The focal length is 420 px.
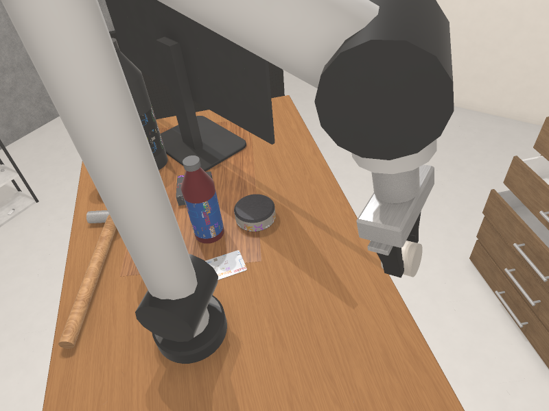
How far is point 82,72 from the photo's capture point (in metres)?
0.358

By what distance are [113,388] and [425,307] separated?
140.2 cm

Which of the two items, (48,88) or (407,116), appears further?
(48,88)

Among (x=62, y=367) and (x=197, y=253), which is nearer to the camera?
(x=62, y=367)

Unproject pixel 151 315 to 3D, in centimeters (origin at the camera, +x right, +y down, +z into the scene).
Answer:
(-17.5, 15.6, 59.4)

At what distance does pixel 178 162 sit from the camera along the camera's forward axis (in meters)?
1.051

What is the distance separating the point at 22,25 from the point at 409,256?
0.399m

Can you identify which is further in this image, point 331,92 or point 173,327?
point 173,327

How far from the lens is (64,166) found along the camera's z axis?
2627 mm

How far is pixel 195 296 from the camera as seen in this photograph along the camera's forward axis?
60.6 cm

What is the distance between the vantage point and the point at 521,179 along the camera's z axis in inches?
57.91

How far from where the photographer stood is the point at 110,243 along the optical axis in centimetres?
85.6

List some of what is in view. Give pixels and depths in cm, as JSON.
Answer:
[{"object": "monitor", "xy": [197, 79], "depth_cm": 92.7}, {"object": "can", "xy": [254, 212], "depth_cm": 85.4}, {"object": "bottle", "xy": [201, 202], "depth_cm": 77.1}, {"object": "card", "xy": [228, 264], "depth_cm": 80.4}]

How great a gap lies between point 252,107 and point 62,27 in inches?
20.16

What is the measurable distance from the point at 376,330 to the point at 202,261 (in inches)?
11.99

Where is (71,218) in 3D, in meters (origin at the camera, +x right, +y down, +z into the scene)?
(-1.108, 0.069, 2.278)

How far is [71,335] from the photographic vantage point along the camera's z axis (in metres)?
0.691

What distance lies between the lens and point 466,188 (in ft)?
7.322
